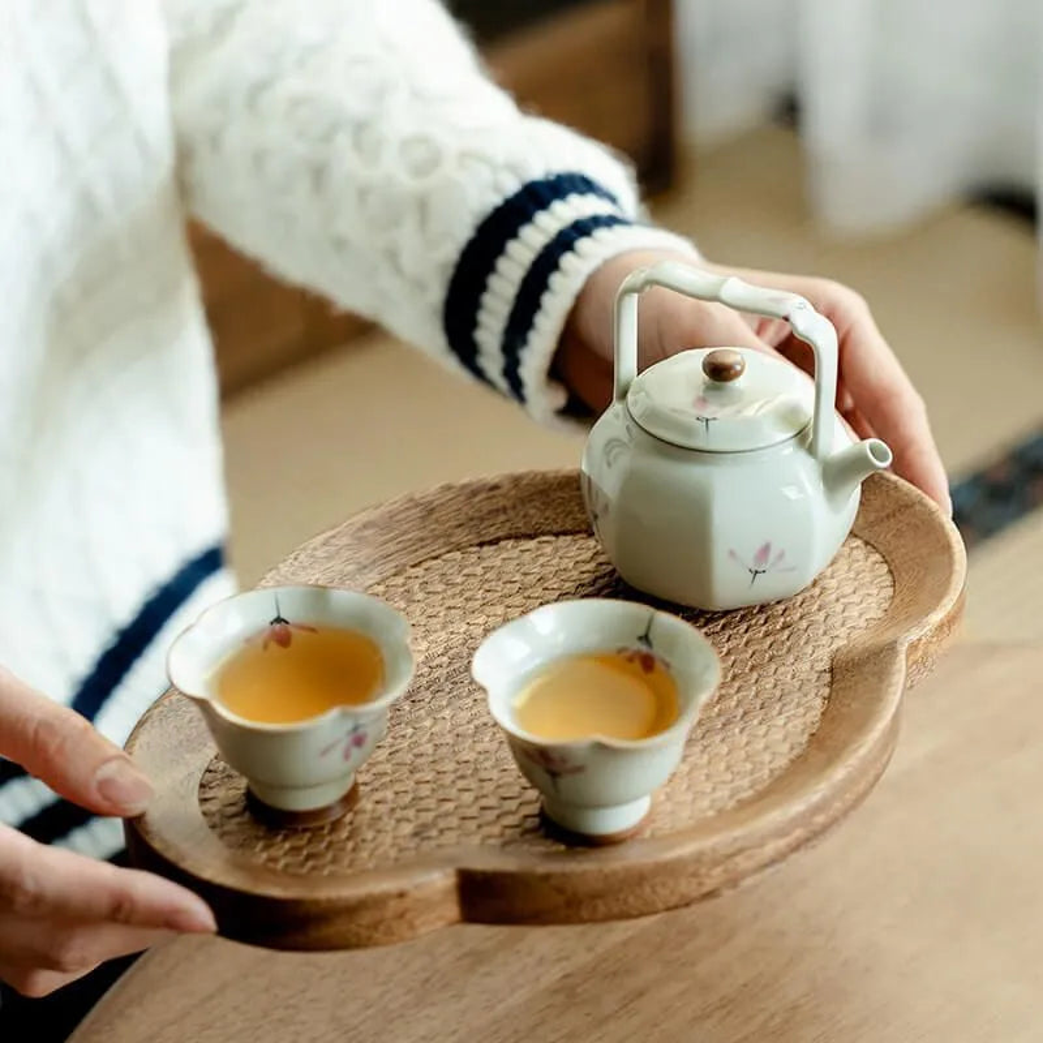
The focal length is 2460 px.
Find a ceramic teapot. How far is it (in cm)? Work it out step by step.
Location: (722, 458)
Opposite edges: (715, 275), (728, 606)
Apparent span = sqrt((728 - 715)^2 + (606 - 275)^2) = 331 px
Real span: about 11.4 cm
Distance from the camera = focal length * real span / apparent span = 2460 * 11.4 / 331 = 84.7 cm
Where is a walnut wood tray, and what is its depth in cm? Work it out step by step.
Location: (467, 772)
Opposite edges: (128, 844), (956, 622)
Apparent span = sqrt((956 - 128)^2 + (844 - 622)^2) = 857 px
Real span: about 28.9 cm
Distance from the camera = focal length * real span / apparent span = 2460 * 28.9 / 857 = 83.0 cm
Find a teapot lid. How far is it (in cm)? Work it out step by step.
Location: (721, 399)
Opposite edges: (627, 399), (812, 400)
Apparent span = sqrt((812 - 627)^2 + (400 - 399)^2) = 185 px
Real span: about 6.4 cm
Distance from the camera = focal length * real span / apparent span = 2460 * 6.4 / 185 = 85.1 cm
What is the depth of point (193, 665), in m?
0.792
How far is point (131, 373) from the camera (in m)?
1.065
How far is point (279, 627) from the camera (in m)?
0.810
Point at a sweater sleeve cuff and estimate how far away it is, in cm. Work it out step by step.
Location: (536, 280)
Opposite edges: (476, 377), (599, 184)
Apparent span = sqrt((599 - 476)^2 + (377 - 184)^2) = 229 px
Real span: about 9.0 cm
Distance from the camera = focal length * real span / apparent span = 2460 * 9.0 / 229 = 96.7 cm
